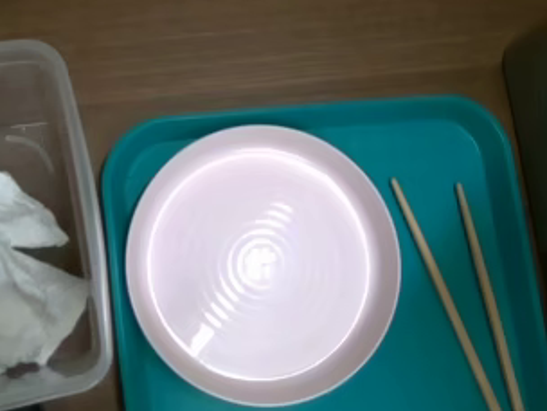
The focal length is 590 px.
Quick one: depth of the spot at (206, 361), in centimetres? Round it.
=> 38 centimetres
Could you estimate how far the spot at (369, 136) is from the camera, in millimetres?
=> 451 millimetres
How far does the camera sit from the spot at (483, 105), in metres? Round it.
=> 0.49 metres
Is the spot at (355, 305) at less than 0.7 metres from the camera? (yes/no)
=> Yes
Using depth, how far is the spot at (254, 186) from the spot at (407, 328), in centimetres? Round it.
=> 15 centimetres
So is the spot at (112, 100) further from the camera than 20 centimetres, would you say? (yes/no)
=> Yes
